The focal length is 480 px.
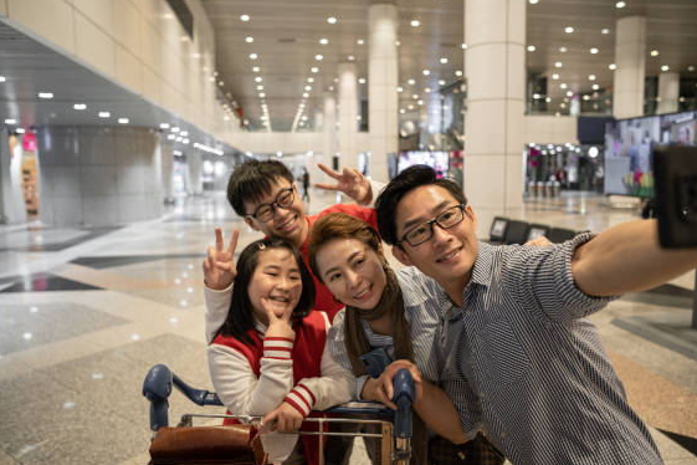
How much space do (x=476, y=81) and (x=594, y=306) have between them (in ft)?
30.3

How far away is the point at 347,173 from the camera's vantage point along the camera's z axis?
318 centimetres

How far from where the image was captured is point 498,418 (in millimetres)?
1506

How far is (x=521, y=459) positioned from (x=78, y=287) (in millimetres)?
8319

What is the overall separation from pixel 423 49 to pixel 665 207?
27.3m

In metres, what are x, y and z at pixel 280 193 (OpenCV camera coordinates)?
(-0.37, -0.21, 2.64)

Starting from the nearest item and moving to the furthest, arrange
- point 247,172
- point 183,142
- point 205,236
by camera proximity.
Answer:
1. point 247,172
2. point 205,236
3. point 183,142

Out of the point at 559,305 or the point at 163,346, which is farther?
the point at 163,346

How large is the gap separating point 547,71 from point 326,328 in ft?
112

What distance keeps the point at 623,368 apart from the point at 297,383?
148 inches

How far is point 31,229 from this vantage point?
669 inches

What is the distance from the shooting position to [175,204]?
29576 millimetres

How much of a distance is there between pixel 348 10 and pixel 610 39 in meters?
13.9

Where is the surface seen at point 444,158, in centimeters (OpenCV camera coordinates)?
(353, -273, 1770)

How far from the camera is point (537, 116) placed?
29.4m

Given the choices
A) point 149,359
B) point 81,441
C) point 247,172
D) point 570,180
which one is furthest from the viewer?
point 570,180

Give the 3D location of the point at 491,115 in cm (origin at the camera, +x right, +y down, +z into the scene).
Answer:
(285, -234, 954)

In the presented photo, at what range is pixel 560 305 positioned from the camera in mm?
1191

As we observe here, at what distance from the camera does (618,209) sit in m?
21.7

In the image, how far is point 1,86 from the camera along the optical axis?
9.74 meters

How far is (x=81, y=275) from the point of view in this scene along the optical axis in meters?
9.15

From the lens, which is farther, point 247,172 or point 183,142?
point 183,142

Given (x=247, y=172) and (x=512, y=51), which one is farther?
(x=512, y=51)
